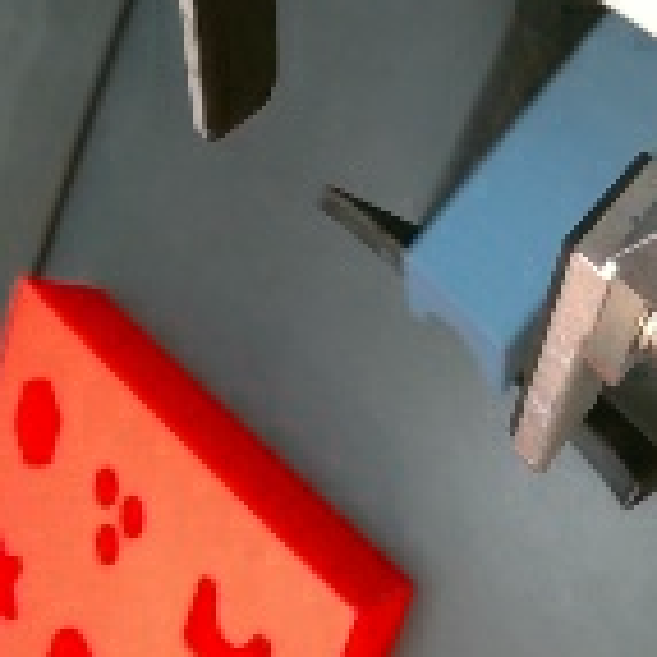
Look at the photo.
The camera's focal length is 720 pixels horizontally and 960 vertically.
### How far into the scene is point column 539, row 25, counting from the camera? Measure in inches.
Estimated at 10.7in.

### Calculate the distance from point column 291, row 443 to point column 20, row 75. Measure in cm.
Roughly 22.1cm.

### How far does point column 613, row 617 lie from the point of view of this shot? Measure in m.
It's roughly 0.253m from the lens.

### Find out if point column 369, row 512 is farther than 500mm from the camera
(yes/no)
No.

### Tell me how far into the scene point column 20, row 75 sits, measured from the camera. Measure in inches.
Roughly 15.8in.

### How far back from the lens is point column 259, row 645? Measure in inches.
11.8in.

